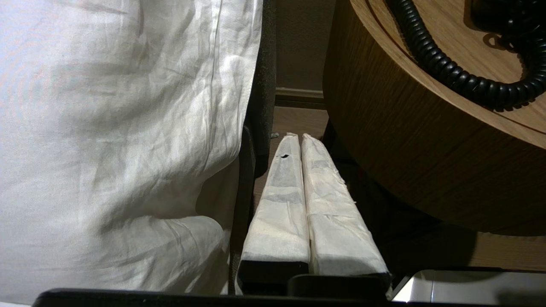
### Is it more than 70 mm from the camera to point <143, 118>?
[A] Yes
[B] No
[A] Yes

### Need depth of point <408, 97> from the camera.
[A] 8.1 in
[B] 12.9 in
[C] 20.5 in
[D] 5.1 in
[A] 8.1 in

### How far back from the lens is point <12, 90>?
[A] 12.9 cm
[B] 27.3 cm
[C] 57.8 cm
[A] 12.9 cm

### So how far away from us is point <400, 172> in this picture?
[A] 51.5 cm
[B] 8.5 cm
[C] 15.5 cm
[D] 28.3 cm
[D] 28.3 cm

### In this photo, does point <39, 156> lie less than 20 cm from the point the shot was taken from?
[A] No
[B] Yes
[B] Yes

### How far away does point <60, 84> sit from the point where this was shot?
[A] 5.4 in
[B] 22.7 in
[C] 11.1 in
[A] 5.4 in

